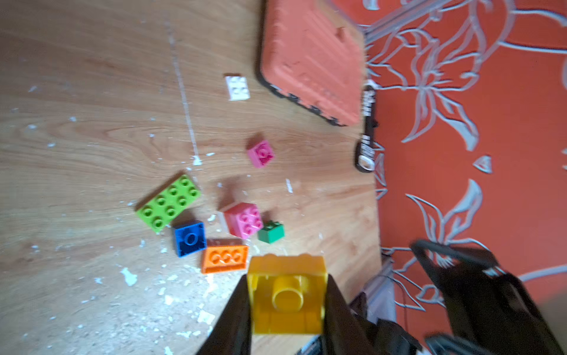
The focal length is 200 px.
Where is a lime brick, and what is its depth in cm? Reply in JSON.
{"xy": [160, 211], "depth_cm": 23.0}
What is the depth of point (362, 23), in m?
0.64
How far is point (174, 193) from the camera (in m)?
0.24
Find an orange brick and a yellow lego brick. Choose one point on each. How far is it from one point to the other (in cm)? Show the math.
Orange brick: at (225, 258), depth ≈ 28.2 cm
Yellow lego brick: at (286, 280), depth ≈ 7.7 cm
Difference in the image plane ≈ 11.5 cm
Depth difference = 28.2 - 7.7 = 20.5 cm
Straight-line distance = √(difference in the image plane² + depth difference²) = √(11.5² + 20.5²) = 23.5 cm
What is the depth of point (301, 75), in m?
0.33
